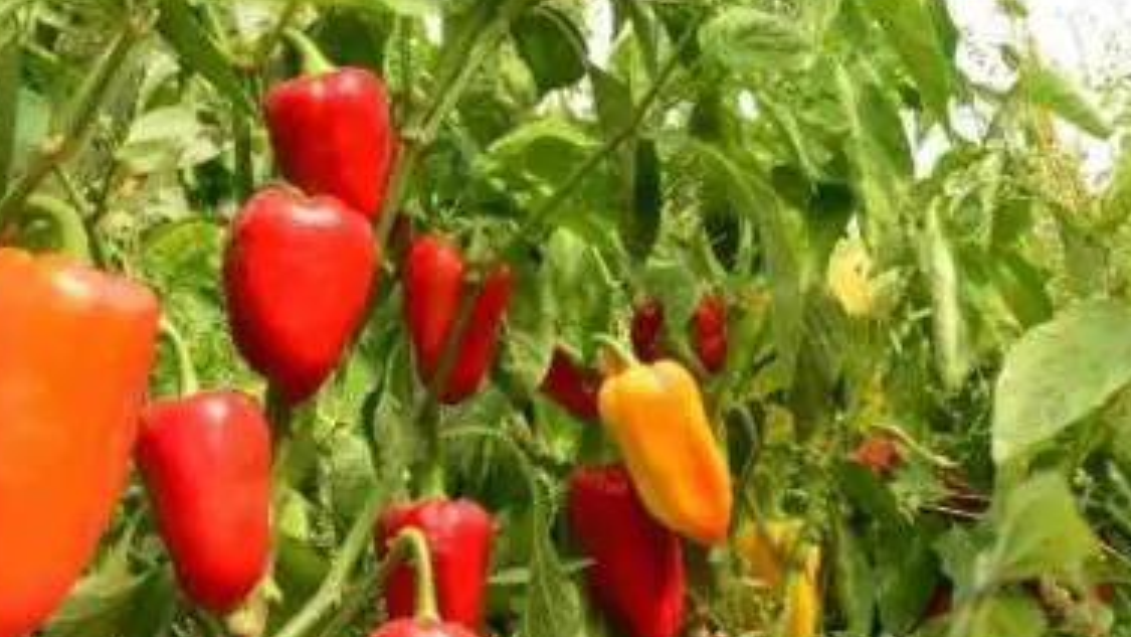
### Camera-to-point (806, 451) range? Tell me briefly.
Somewhere near 1.95 m.

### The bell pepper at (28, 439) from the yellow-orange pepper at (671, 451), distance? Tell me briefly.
Around 0.47 m, point to point.

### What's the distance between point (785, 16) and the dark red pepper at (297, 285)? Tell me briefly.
Approximately 0.29 m.

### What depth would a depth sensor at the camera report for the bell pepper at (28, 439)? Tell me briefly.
The depth is 1.41 m.

